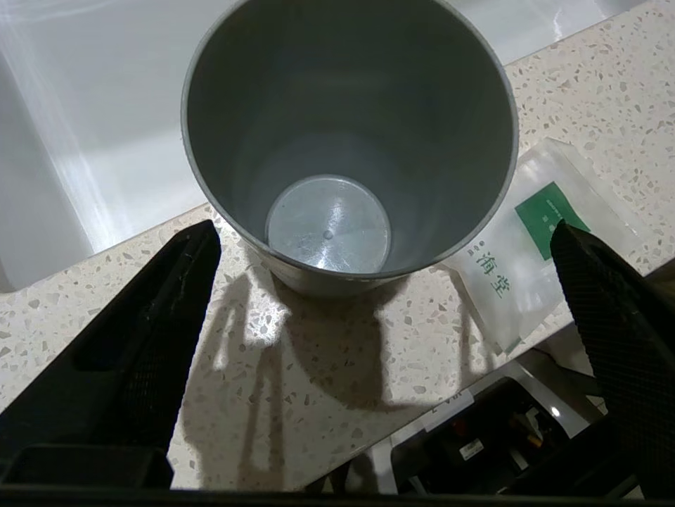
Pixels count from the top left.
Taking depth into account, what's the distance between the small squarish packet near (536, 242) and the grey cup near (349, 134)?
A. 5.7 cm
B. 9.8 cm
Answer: B.
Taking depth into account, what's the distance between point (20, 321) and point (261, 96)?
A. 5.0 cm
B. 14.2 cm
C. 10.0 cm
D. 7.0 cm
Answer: B.
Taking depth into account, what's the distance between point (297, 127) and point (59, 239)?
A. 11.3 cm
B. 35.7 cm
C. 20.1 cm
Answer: C.
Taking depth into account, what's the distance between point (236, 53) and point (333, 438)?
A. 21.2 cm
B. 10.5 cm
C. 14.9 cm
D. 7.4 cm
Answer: C.
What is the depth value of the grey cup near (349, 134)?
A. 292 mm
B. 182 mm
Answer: B.
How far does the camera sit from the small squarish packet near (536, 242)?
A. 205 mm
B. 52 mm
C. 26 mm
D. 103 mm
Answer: A.
